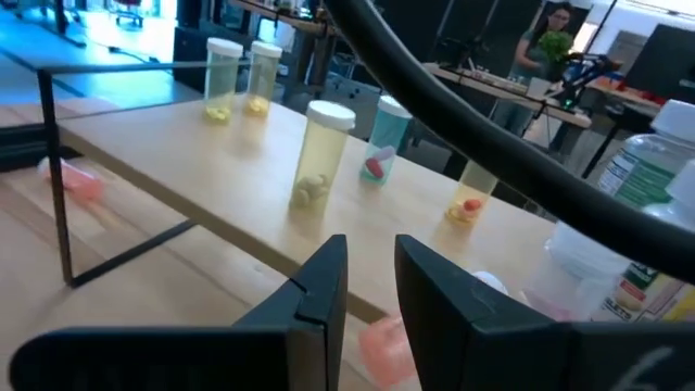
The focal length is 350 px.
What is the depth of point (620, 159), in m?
0.206
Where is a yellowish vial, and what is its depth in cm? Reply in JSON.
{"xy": [329, 115], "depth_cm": 18.4}
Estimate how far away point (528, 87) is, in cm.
250.1
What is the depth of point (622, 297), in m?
0.173
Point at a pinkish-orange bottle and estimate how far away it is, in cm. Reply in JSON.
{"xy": [83, 184], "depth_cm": 40.1}
